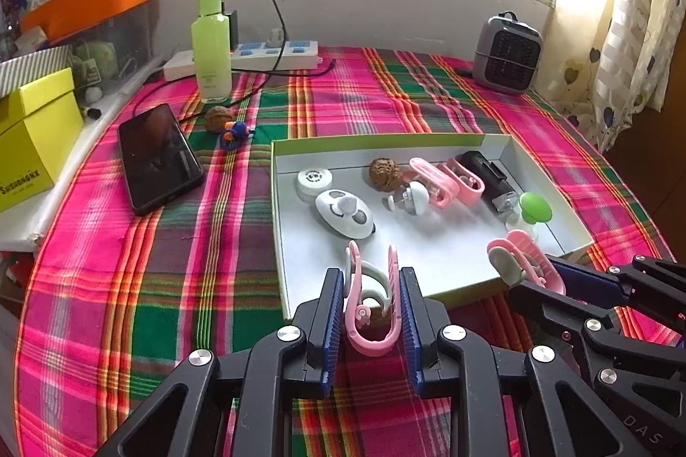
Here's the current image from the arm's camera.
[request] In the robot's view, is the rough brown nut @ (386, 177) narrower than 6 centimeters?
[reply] Yes.
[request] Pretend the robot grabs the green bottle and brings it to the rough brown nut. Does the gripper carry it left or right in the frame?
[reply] Right.
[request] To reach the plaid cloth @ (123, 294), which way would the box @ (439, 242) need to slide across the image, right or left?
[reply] Left.
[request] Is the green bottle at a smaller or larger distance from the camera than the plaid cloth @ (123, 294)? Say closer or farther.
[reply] Farther.
